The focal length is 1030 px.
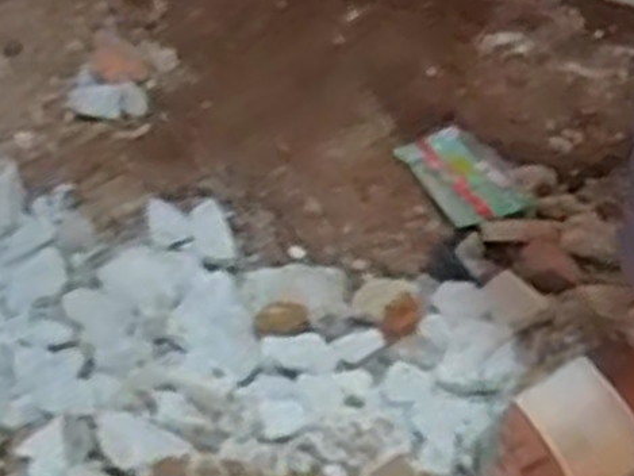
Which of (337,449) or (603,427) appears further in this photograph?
(337,449)

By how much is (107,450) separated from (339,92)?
0.690 metres

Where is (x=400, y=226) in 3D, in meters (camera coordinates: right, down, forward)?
(0.098, -0.014, 1.186)

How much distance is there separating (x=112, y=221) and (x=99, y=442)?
0.341 metres

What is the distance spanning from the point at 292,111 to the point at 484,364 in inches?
21.81

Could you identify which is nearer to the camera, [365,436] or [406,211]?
[365,436]

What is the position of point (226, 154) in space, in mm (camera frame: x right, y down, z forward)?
(-110, -106, 1327)

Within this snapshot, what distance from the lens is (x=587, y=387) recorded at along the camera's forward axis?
0.825 metres

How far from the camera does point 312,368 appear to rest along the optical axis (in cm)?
99.5

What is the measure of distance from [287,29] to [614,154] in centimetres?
57.1

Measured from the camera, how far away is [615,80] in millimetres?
1427

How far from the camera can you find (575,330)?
98.9 cm

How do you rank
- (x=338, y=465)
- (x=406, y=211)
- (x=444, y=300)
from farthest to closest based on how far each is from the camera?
(x=406, y=211) → (x=444, y=300) → (x=338, y=465)

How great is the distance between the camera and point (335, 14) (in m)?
1.621

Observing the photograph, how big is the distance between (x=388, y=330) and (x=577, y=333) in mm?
189

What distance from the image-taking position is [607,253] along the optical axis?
3.641ft

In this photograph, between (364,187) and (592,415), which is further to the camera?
(364,187)

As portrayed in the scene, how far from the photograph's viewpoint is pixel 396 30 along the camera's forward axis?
5.166 feet

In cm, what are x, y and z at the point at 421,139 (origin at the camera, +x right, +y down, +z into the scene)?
(13.2, -12.3, 128.7)

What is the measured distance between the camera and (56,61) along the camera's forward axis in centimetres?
151.7

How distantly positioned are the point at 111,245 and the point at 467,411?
1.474 ft

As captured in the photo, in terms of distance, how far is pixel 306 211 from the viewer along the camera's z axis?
1219 millimetres

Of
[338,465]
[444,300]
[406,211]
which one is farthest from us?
[406,211]
